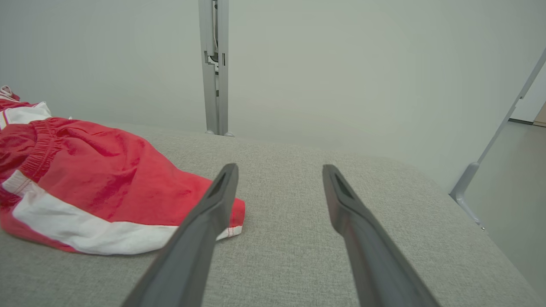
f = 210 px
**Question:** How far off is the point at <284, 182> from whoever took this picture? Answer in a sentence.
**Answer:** Along the camera's viewing axis, the point at <284, 182> is 12.9 in out.

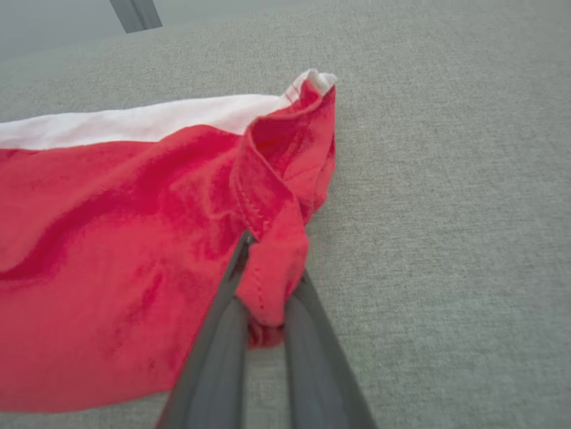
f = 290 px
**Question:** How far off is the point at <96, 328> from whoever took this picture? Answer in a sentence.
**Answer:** Along the camera's viewing axis, the point at <96, 328> is 4.2 in out.

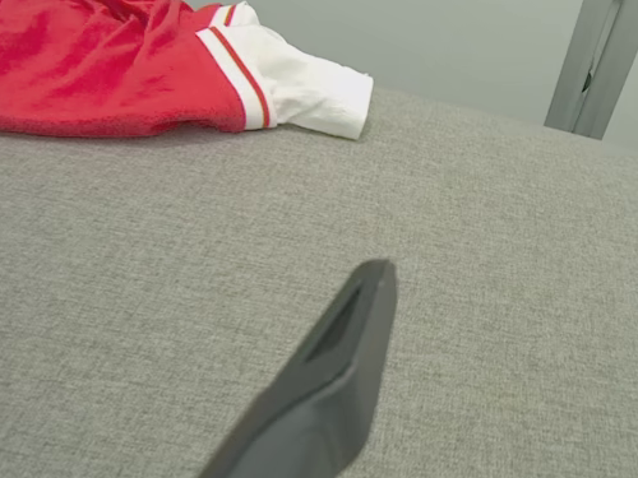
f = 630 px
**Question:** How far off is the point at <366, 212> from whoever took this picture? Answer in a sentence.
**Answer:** Along the camera's viewing axis, the point at <366, 212> is 11.7 in out.

